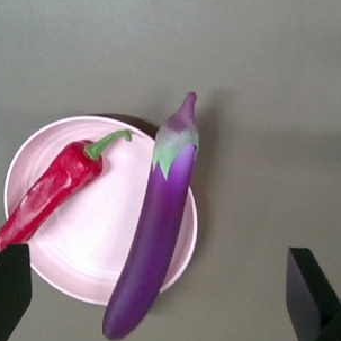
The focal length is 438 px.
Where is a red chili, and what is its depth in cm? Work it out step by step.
Location: (48, 191)
Opposite edges: (44, 171), (69, 196)
Apparent size = √((69 − 44)² + (196 − 171)²) = 35 px
Actual size ≈ 3.3 cm
Depth = focal length × actual size / apparent size = 438 × 3.3 / 35 = 41.3 cm
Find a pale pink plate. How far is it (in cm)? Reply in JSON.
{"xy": [88, 243], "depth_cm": 45.3}
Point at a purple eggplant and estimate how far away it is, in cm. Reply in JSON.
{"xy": [157, 222], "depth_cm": 36.3}
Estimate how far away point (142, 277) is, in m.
0.375
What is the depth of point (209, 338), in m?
0.455
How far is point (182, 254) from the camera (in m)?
0.416
